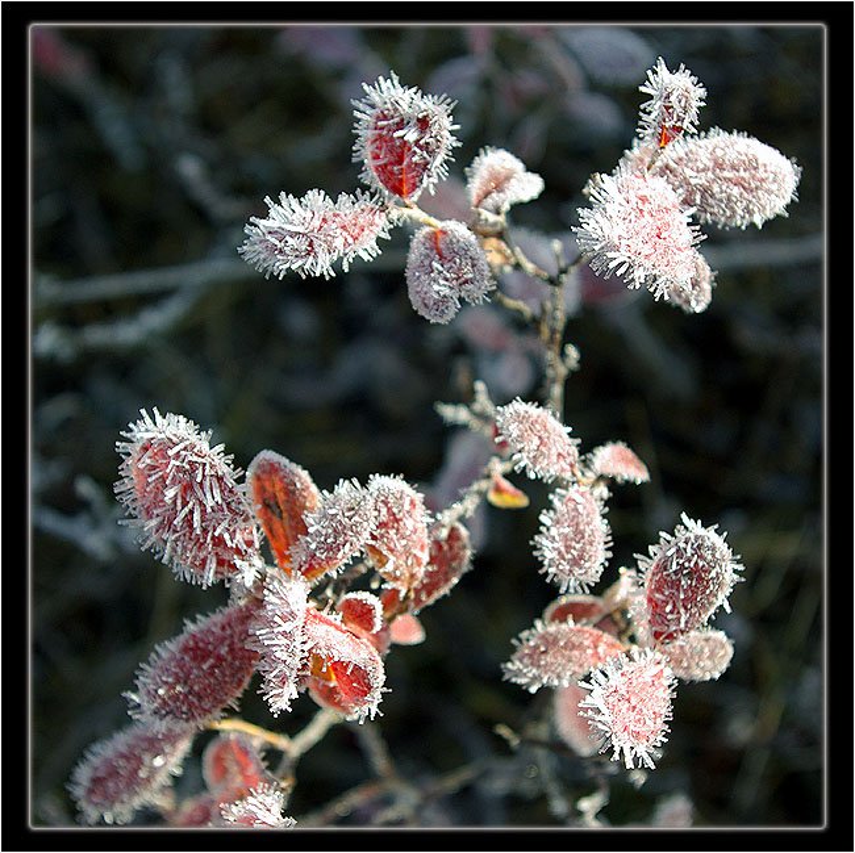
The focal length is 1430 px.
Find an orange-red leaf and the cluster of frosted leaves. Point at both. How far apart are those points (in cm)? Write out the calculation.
Orange-red leaf: at (280, 501), depth ≈ 13.9 cm
Cluster of frosted leaves: at (695, 192), depth ≈ 13.7 cm
Difference in the image plane ≈ 5.0 cm
Depth difference = 13.9 − 13.7 = 0.2 cm
Total distance = √(difference in the image plane² + depth difference²) = √(5.0² + 0.2²) = 5.0 cm
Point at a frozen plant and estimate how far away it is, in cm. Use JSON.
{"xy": [386, 526], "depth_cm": 13.6}
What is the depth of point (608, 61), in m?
0.204
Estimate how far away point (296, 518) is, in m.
0.139
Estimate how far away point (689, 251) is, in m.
0.133
